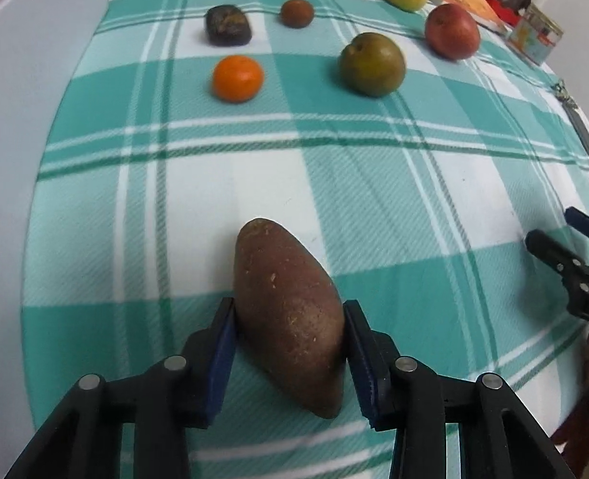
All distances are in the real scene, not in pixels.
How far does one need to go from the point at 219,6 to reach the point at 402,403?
269mm

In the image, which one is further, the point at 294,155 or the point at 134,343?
the point at 294,155

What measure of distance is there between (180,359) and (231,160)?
0.112 meters

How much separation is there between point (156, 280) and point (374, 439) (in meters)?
0.127

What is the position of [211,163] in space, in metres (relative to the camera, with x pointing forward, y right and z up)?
(0.154, -0.045, 0.041)

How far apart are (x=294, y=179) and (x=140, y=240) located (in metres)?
0.087

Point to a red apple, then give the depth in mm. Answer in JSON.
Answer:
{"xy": [451, 31], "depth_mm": 224}

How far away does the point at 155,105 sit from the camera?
163mm

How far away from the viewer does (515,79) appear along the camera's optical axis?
1.019 ft

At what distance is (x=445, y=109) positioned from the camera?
8.58 inches

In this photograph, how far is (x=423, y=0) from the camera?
28.5 centimetres

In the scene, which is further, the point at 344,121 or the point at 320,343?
the point at 344,121

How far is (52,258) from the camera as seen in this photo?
117 mm

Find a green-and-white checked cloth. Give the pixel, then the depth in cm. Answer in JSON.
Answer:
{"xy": [340, 181], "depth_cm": 16.4}

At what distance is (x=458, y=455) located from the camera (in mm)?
114

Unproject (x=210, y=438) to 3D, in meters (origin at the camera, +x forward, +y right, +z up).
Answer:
(0.104, -0.035, -0.086)

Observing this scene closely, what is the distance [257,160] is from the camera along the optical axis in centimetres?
16.0

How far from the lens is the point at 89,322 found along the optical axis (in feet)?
0.365

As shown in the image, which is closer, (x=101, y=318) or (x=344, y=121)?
(x=101, y=318)
